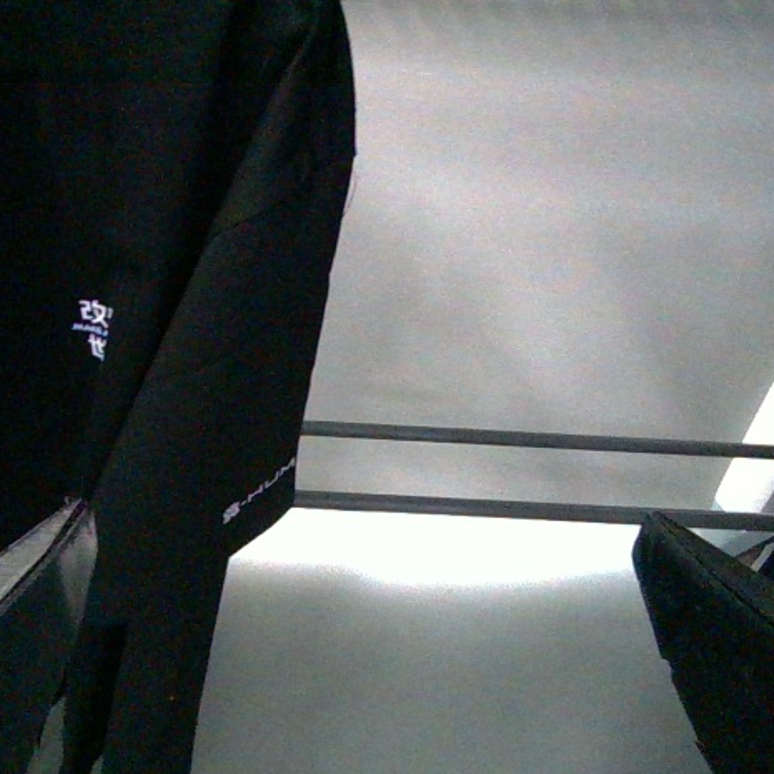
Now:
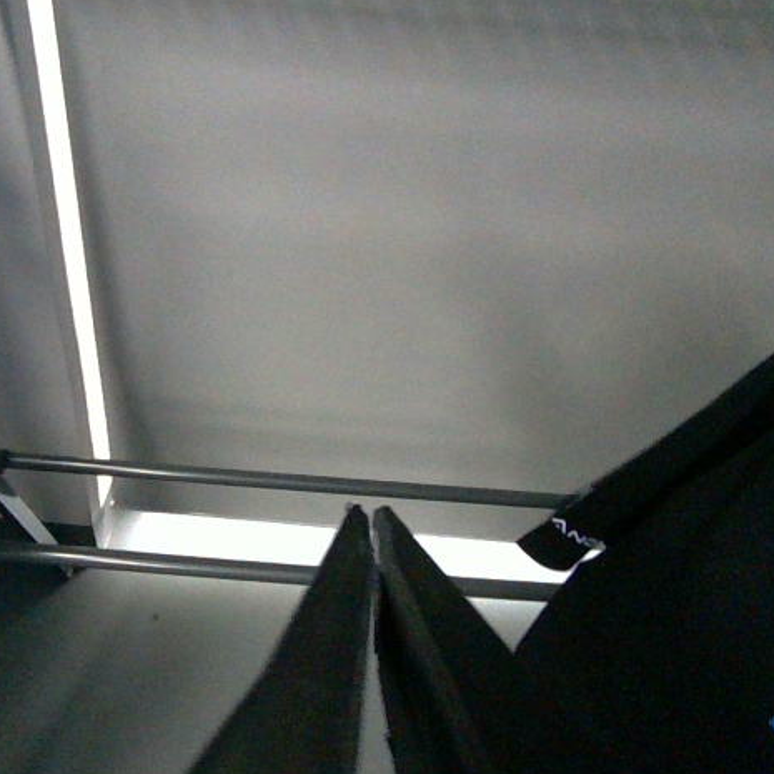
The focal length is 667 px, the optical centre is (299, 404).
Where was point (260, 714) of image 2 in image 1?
on the gripper
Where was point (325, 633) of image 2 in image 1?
on the gripper
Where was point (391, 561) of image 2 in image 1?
on the gripper
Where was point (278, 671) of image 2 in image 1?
on the gripper
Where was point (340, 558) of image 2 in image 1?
on the gripper
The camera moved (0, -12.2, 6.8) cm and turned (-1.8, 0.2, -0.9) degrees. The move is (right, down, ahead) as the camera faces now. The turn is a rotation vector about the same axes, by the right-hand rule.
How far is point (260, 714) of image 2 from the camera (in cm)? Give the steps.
In image 1: it moves with the camera, so can't triangulate
Depth by eye ~ 6.1 cm
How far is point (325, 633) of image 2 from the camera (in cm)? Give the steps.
In image 1: it moves with the camera, so can't triangulate
Depth by eye ~ 7.1 cm
